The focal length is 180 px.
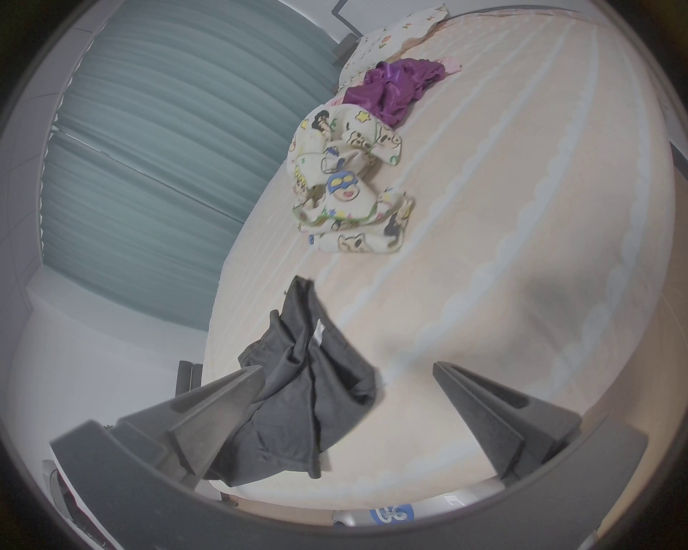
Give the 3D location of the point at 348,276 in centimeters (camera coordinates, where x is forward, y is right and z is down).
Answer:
(21.4, 0.5, 0.0)

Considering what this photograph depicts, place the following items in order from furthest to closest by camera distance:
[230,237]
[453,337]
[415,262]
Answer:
1. [230,237]
2. [415,262]
3. [453,337]

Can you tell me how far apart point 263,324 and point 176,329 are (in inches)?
96.00

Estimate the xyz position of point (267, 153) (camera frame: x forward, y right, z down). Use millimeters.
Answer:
(1243, -604, -969)

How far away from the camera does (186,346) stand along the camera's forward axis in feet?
5.67

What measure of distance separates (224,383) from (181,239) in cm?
196.8

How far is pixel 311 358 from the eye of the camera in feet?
0.65

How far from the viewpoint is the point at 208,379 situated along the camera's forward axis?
0.58 meters

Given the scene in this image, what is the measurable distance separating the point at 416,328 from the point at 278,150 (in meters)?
1.64

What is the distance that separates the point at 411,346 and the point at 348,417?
0.08 meters

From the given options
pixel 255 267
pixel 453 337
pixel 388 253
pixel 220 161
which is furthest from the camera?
pixel 220 161

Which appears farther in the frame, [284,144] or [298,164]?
[284,144]

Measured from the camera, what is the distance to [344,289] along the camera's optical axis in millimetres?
210

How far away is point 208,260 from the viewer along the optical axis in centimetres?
158.1

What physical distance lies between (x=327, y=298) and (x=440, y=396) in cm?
16.0

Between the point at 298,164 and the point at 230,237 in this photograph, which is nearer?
the point at 298,164

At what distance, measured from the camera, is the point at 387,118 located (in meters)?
0.23

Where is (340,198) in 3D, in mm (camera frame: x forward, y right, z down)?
(193, -3, -84)

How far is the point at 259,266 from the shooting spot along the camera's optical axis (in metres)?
0.49

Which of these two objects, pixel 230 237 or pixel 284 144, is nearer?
pixel 284 144

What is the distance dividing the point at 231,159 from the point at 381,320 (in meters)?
1.65

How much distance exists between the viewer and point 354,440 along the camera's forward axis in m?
0.13

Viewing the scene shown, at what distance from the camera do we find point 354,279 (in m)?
0.20
